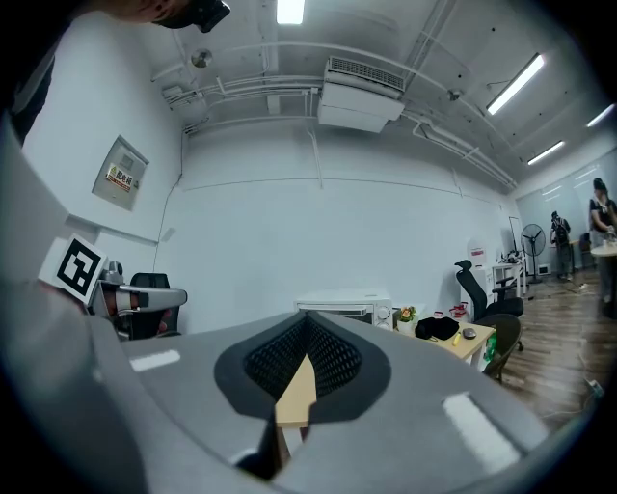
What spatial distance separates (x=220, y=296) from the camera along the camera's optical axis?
122.0 cm

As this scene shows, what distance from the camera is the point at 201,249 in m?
1.285

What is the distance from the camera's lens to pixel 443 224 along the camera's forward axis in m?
1.627

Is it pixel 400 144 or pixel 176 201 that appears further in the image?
pixel 400 144

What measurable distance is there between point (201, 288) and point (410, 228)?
7.796ft

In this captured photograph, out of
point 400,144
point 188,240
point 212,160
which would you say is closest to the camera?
point 188,240

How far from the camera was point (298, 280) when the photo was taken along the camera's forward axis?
1.321 metres

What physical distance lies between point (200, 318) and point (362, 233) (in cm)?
187.1

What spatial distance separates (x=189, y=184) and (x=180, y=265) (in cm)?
95.6

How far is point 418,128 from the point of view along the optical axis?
1.446 meters

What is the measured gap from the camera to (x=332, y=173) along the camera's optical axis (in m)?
1.575

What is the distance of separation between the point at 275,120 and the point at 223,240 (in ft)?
5.445

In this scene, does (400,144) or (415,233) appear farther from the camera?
(400,144)

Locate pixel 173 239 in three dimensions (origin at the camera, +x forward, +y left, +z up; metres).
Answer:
(1.268, 1.493, 0.029)

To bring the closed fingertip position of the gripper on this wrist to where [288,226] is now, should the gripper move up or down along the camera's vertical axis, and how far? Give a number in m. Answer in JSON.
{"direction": "up", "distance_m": 0.211}

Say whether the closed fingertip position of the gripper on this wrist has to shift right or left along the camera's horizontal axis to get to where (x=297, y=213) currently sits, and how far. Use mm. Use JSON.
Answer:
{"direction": "left", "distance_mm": 104}

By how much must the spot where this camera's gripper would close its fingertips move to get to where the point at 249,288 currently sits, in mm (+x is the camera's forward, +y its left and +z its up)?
(1156, 541, -379)

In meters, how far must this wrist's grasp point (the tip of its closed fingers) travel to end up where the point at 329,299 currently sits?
0.542

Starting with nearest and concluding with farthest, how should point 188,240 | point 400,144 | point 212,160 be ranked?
point 188,240, point 212,160, point 400,144

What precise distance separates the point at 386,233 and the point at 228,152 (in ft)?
6.923

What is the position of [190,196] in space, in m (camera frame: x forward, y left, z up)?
(1.374, 1.362, 0.532)

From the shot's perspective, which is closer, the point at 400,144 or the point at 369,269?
the point at 369,269

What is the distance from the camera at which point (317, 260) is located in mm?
1371

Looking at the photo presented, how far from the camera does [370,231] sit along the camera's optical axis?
1.484 metres

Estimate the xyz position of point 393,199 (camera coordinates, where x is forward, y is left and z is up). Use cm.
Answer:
(159.6, -104.2, 52.7)

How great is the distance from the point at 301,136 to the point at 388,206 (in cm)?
140.5

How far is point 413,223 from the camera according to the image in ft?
5.129
